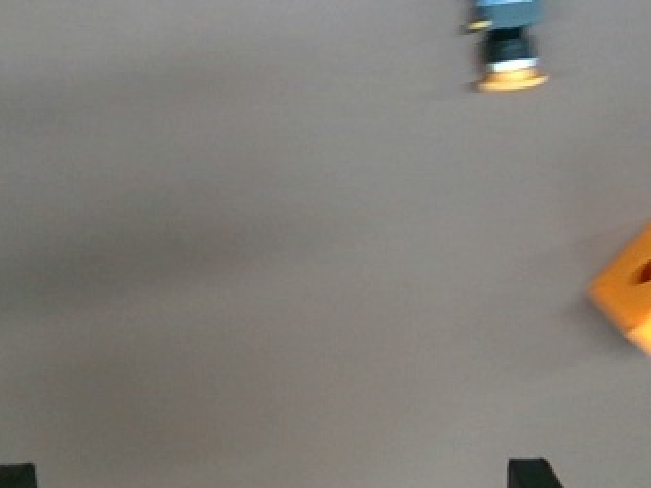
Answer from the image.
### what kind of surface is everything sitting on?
a plain grey surface

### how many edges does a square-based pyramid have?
eight

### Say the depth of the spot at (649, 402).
594 millimetres

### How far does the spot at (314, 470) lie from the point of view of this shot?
598 millimetres

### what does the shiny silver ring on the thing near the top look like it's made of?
it looks like it's made of metal, or something with a metallic finish.

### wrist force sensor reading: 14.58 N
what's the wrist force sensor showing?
14.58 N

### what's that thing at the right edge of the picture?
an orange block with a hole in it

